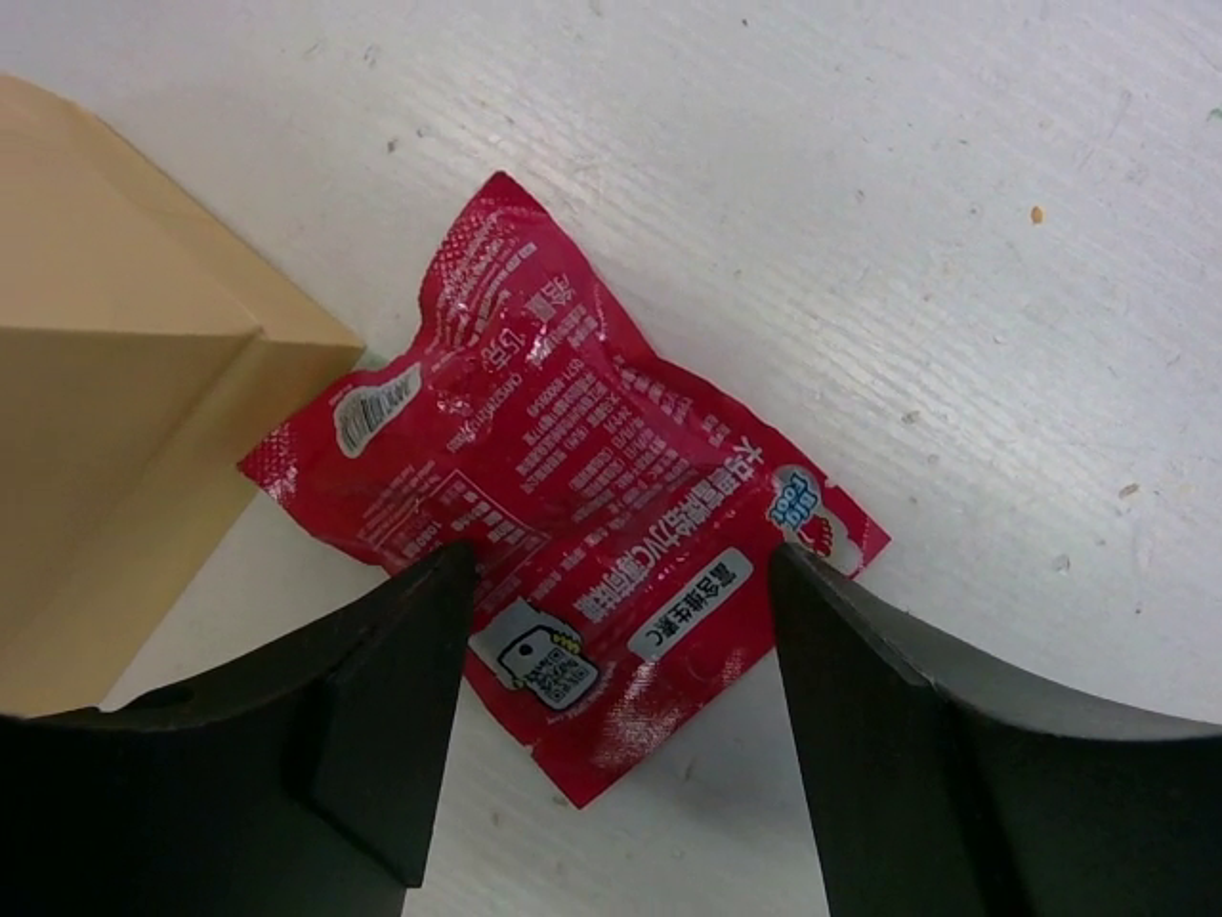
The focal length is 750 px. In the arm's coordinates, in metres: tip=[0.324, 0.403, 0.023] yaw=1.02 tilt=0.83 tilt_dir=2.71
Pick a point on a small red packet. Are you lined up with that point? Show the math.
Small red packet: pixel (564, 488)
Going straight down, the gripper lands at: (619, 560)
Error right in the picture ≈ -0.009 m
Error up in the picture ≈ 0.015 m
Picture right, in the arm's axes = (cos(yaw), sin(yaw)) = (cos(1.02), sin(1.02)) = (0.523, 0.852)
Picture up, in the arm's axes = (-sin(yaw), cos(yaw)) = (-0.852, 0.523)
Move = error right · picture right + error up · picture up = -0.009 · (0.523, 0.852) + 0.015 · (-0.852, 0.523) = (-0.017, 0.000) m
Target = tip + move = (0.324, 0.403) + (-0.017, 0.000) = (0.307, 0.403) m
Distance to move = √((-0.017)² + 0.000²) = 0.017 m
Lined up (within 0.02 m)? 0.017 < 0.02, so yes
